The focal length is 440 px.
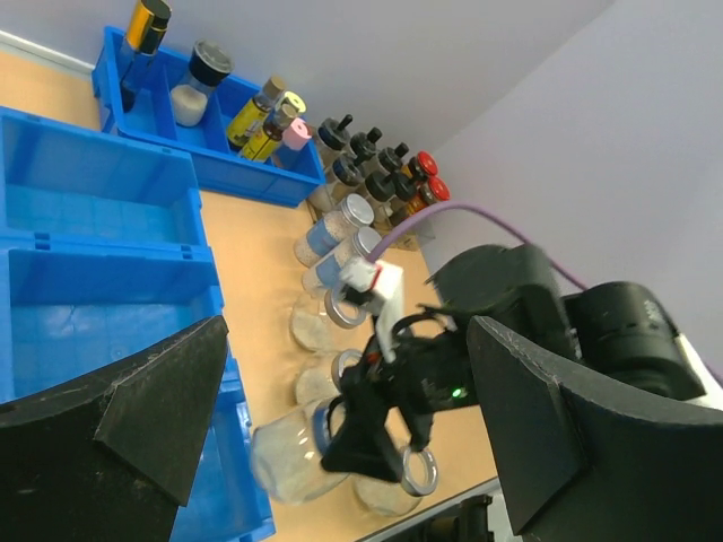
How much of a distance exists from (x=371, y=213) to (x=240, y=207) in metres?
0.217

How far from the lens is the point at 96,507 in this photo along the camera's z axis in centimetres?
7.8

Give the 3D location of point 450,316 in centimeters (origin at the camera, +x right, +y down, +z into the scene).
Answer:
(5.2, 2.4, 26.9)

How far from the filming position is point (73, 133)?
46.3 cm

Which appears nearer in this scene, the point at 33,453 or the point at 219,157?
the point at 33,453

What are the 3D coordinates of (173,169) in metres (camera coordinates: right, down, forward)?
(-0.239, -0.135, 0.550)

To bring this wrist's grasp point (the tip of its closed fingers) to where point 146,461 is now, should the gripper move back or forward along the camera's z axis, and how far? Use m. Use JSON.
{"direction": "back", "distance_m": 0.054}

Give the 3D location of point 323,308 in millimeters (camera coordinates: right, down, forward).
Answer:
(-59, 46, 641)

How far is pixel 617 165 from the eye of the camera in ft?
2.579

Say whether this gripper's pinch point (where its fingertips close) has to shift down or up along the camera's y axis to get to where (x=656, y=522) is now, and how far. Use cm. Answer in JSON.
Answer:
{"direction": "down", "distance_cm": 1.8}

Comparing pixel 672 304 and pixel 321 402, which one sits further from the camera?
pixel 672 304

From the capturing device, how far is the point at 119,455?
3.34 inches

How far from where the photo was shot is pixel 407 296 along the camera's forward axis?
0.926 meters

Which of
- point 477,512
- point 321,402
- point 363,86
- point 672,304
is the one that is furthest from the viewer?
point 363,86

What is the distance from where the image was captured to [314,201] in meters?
0.839

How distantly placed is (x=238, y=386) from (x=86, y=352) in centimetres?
16.4

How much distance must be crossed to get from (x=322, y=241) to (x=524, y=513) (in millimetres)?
632

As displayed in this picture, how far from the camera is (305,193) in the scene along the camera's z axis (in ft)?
2.575

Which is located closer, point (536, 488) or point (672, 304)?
point (536, 488)

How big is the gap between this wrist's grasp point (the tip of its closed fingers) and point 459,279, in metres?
0.144

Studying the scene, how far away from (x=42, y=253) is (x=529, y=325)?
15.91 inches

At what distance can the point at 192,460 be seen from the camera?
4.75 inches

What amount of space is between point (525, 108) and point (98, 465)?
100.7 centimetres

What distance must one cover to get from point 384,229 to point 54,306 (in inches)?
25.41

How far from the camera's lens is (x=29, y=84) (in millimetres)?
576

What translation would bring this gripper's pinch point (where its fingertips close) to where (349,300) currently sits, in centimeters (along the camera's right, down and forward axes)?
(-0.5, 0.1, 17.3)

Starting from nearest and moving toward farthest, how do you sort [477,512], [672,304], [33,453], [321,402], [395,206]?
[33,453] < [321,402] < [477,512] < [672,304] < [395,206]
